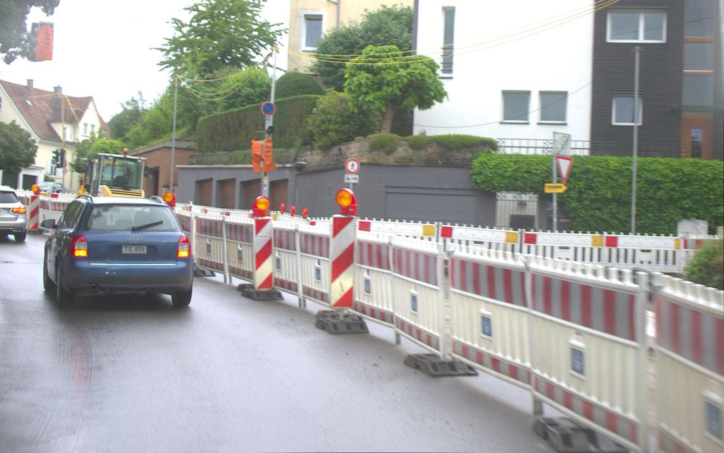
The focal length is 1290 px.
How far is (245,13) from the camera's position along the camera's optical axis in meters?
75.3

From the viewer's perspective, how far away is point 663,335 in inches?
268

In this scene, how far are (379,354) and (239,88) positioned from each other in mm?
40778

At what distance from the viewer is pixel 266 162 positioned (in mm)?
39118

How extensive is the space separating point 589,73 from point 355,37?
622 inches

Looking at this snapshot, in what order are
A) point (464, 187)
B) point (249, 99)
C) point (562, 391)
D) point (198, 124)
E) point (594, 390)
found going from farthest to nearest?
1. point (198, 124)
2. point (249, 99)
3. point (464, 187)
4. point (562, 391)
5. point (594, 390)

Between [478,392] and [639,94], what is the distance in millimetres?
29762

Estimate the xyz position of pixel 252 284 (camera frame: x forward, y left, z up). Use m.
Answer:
(19.71, 1.63, -0.95)

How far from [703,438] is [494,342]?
3997 mm

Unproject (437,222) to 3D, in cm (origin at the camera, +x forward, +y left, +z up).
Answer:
(3429, -206, -3)

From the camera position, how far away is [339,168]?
127ft

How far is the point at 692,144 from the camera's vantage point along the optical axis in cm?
3769

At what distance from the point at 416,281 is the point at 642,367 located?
5437 mm

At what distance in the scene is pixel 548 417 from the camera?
8952 millimetres

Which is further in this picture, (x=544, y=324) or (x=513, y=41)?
(x=513, y=41)

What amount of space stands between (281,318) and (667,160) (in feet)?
70.6

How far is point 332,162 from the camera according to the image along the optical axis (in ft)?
131

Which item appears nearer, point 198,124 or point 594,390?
point 594,390

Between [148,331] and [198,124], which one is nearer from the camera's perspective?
[148,331]

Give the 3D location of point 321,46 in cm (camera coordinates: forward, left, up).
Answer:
(5725, 169, 773)

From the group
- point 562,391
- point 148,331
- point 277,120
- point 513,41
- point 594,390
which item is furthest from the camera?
point 277,120

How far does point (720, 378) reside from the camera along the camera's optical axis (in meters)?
5.79

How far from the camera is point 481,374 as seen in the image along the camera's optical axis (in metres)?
11.0
